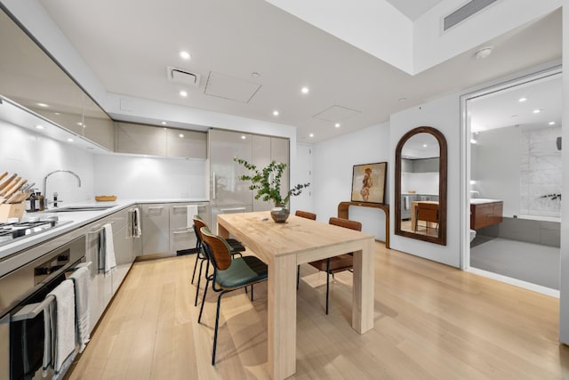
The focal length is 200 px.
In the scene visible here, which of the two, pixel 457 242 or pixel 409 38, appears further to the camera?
pixel 457 242

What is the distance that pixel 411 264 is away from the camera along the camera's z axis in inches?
117

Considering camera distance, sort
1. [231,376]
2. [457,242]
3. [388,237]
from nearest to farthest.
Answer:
[231,376], [457,242], [388,237]

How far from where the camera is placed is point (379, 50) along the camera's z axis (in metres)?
2.05

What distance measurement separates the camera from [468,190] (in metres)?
2.74

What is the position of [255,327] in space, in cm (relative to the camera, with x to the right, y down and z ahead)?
(-24, 116, 168)

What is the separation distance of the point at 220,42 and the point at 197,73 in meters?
0.67

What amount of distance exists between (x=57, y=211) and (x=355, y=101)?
3809 mm

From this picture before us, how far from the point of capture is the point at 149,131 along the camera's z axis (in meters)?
3.28

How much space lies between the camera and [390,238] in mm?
3711

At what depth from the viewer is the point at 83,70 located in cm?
209

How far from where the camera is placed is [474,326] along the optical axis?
168 cm

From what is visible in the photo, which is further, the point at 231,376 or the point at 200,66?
the point at 200,66

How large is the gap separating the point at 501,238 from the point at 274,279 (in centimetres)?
579

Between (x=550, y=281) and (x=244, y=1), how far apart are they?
4391 millimetres

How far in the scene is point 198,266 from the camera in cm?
295

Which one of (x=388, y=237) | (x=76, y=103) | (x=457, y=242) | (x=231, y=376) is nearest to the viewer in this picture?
(x=231, y=376)

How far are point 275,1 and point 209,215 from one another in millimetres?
2977

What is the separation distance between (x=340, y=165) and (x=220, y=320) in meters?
4.38

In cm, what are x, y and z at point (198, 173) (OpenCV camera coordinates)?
(-170, -34, 394)

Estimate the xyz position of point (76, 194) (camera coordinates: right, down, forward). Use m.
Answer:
(-2.78, 0.06, 2.66)

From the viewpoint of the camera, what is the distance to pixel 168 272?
271 centimetres
